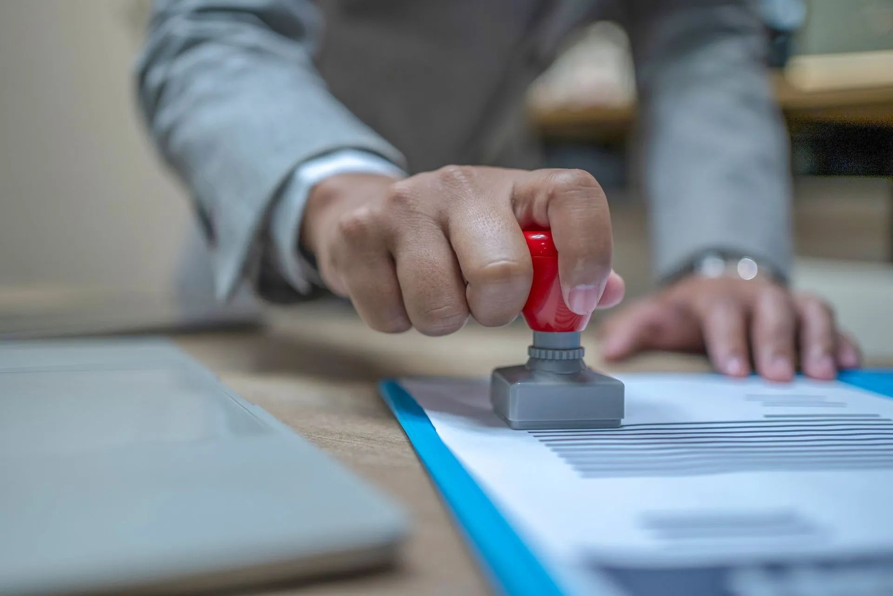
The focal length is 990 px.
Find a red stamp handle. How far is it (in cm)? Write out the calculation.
Location: (548, 289)
Edges: (535, 231), (557, 331)
Apparent span = √((557 − 535)² + (331 − 231)²) = 102 px
Real span ≈ 4.2 cm
Distance = focal length × real span ÷ apparent span = 990 × 4.2 ÷ 102 = 40.8 cm
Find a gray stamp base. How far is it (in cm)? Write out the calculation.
Location: (556, 398)
Edges: (490, 394), (623, 404)
Apparent span = √((623 − 490)² + (404 − 394)²) = 133 px
Real span ≈ 5.4 cm
Distance = focal length × real span ÷ apparent span = 990 × 5.4 ÷ 133 = 40.2 cm
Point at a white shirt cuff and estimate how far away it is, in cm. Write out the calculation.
Location: (298, 201)
Edges: (277, 265), (352, 149)
Apparent span = √((352 − 277)² + (265 − 149)²) = 138 px
Real span ≈ 7.6 cm
Distance = focal length × real span ÷ apparent span = 990 × 7.6 ÷ 138 = 54.5 cm
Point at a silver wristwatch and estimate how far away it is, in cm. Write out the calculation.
Location: (731, 267)
Edges: (692, 263), (783, 277)
Apparent span = √((783 − 692)² + (277 − 263)²) = 92 px
Real span ≈ 6.3 cm
Distance = focal length × real span ÷ apparent span = 990 × 6.3 ÷ 92 = 67.8 cm
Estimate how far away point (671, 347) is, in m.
0.653
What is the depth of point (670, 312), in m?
0.647
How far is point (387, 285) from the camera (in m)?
0.448
